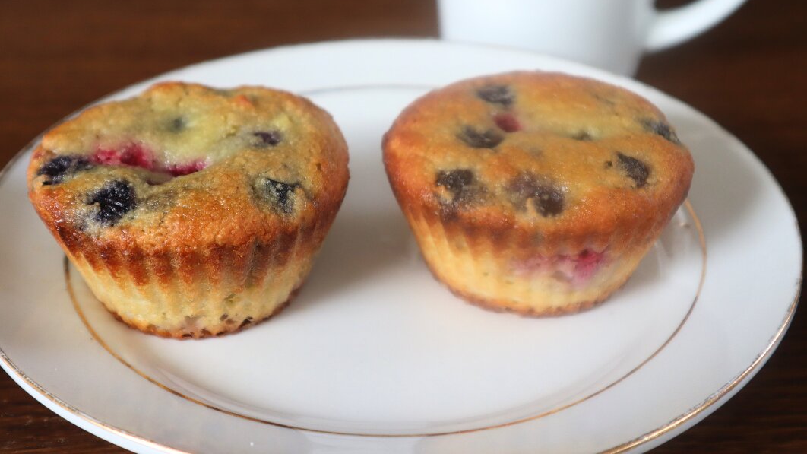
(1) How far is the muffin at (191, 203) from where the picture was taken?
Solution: 300 mm.
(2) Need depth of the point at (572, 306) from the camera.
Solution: 320 mm.
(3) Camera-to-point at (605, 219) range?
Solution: 304 mm.
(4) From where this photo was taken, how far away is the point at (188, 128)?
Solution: 326 mm.
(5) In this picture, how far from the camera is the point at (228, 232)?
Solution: 299 mm.
